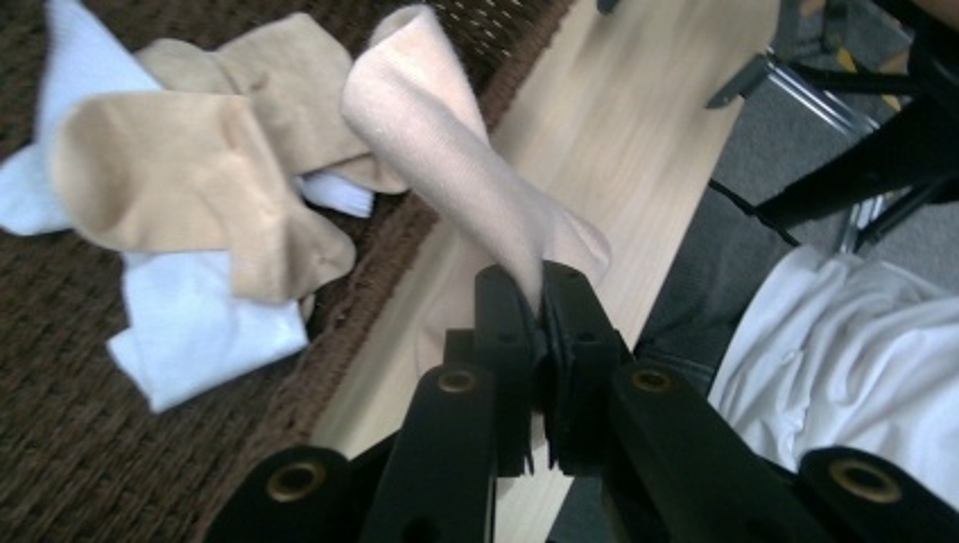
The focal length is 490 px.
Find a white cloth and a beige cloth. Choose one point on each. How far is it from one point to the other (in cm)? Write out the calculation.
White cloth: pixel (837, 376), depth ≈ 35.6 cm
Beige cloth: pixel (170, 182), depth ≈ 24.5 cm
Offset across the image ≈ 43.5 cm
Depth offset = 35.6 - 24.5 = 11.1 cm
Straight-line distance = √(offset across the image² + depth offset²) = √(43.5² + 11.1²) = 44.9 cm
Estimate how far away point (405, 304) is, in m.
0.300
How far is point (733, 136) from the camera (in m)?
1.189
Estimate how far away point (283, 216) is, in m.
0.243
